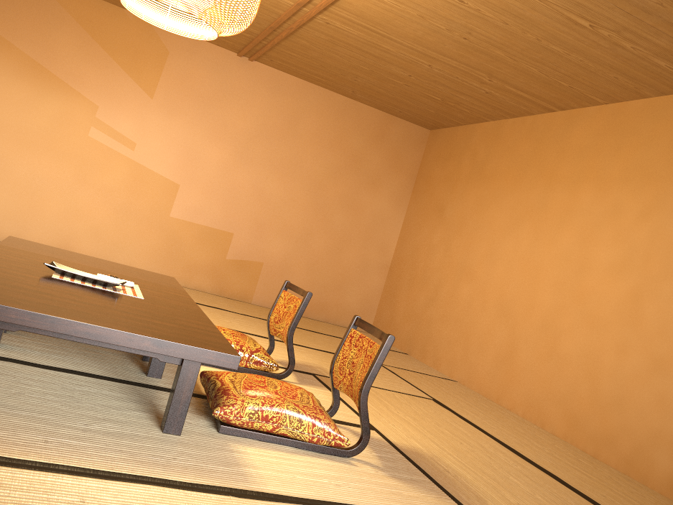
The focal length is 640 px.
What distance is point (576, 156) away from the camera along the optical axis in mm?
5141

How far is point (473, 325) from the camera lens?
5754mm

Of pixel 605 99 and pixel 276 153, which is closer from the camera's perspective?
pixel 605 99

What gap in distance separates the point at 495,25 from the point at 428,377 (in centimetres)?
288

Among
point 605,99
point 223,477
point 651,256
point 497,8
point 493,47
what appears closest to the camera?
point 223,477

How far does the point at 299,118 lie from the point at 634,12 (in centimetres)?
402

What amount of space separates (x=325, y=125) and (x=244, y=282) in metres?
1.95

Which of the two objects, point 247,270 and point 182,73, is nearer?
point 182,73

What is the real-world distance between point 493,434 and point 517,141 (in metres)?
2.99

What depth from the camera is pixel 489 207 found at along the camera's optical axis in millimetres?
6032

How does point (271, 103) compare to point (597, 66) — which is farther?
point (271, 103)

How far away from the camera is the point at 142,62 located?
633 cm

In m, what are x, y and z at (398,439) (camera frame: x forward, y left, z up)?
(3.18, -0.31, -0.94)

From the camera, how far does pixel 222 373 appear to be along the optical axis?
2852mm

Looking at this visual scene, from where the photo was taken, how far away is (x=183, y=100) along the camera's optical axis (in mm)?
6509

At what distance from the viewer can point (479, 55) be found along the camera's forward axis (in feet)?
15.6

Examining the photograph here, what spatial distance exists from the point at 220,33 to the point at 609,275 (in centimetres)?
307

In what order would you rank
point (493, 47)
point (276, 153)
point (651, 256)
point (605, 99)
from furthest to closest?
point (276, 153)
point (605, 99)
point (493, 47)
point (651, 256)

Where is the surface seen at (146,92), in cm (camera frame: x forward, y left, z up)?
(637, 191, 160)

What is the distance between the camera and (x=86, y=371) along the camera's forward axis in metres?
2.75

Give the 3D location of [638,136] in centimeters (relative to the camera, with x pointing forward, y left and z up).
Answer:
(461, -216, 83)

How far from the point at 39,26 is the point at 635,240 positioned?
5469 mm

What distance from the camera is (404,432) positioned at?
3347 millimetres
